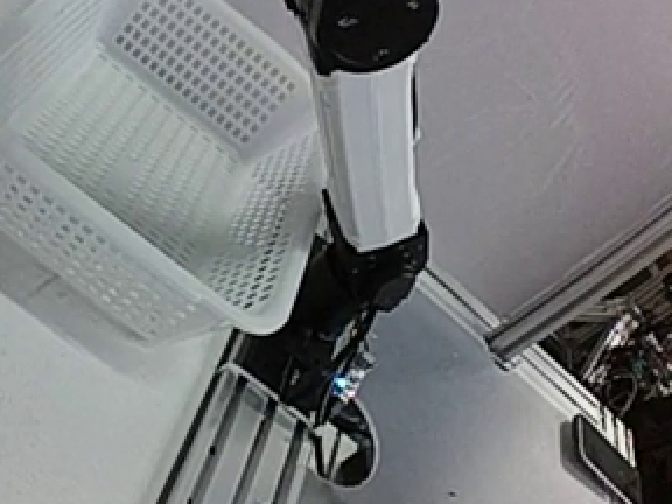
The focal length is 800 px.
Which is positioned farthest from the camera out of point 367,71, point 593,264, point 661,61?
point 593,264

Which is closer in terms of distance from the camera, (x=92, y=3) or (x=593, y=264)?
(x=92, y=3)

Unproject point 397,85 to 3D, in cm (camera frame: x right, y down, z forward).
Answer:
(3.6, -9.3, 44.3)

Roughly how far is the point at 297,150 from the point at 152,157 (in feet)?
0.437

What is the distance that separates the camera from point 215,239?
2.197 ft

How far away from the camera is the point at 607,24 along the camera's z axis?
69.0cm

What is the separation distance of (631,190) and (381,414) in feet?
1.118

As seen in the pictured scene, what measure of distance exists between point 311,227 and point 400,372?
20.9cm

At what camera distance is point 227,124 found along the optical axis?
75.5cm

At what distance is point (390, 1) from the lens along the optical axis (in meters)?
0.367

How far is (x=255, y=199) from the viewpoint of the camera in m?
0.707

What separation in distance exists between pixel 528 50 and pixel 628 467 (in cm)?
54.7

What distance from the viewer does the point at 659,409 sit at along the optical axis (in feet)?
5.632

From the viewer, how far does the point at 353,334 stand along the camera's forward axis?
648mm

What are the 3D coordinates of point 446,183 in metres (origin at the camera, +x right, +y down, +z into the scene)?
(0.113, -0.068, 0.808)

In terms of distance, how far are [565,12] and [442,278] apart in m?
0.318

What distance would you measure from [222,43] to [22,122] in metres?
0.216

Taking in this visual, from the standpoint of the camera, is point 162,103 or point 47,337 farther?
point 162,103

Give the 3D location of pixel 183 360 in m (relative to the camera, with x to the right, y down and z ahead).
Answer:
(-0.110, 0.080, 0.574)

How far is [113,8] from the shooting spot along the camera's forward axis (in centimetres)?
69.8

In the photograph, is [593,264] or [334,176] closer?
[334,176]

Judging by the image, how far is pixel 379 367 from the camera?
72.4 cm

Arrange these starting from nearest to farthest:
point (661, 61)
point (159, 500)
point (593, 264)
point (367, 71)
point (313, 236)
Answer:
point (367, 71), point (159, 500), point (313, 236), point (661, 61), point (593, 264)
